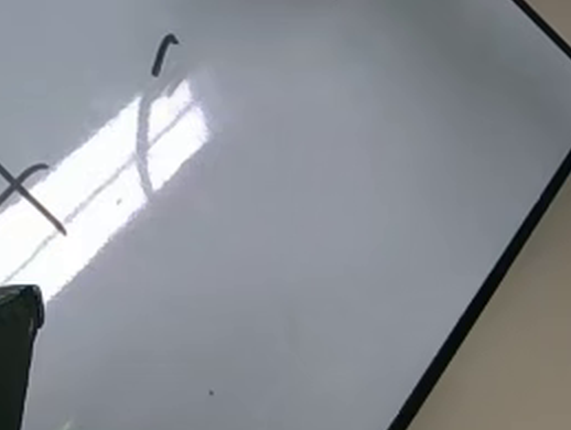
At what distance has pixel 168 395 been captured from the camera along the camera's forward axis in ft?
0.706

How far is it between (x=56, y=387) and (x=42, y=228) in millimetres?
40

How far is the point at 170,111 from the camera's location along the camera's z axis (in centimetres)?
24.6

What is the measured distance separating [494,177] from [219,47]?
10.5 centimetres

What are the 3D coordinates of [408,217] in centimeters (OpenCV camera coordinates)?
(3.8, 0.1, 27.4)

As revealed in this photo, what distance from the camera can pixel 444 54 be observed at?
1.017ft

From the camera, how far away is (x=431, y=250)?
273 millimetres

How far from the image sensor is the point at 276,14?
279 millimetres

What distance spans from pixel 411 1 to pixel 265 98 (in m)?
0.080

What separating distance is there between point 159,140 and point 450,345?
0.345 feet

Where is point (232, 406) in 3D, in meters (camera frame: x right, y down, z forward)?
(-0.014, 0.049, 0.222)

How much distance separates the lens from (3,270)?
0.675 feet

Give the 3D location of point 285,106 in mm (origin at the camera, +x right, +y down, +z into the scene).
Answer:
(0, -33, 266)

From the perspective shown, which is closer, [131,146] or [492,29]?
[131,146]

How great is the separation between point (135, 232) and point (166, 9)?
73 millimetres

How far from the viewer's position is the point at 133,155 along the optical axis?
0.235 m

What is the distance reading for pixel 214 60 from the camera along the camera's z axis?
0.855 feet

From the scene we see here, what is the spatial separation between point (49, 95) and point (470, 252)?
0.454 ft

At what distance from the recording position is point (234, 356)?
0.228 metres
